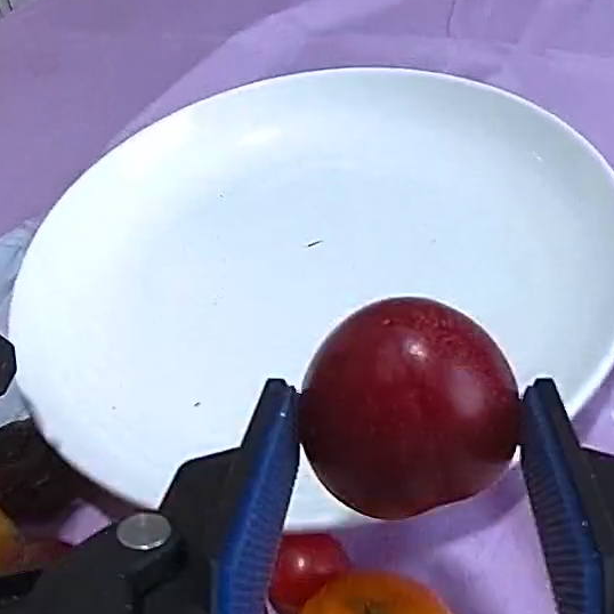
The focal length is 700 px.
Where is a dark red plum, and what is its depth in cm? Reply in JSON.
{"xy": [410, 403], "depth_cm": 11.0}
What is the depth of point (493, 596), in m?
0.20
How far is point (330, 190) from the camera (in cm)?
34.5
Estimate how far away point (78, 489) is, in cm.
22.4
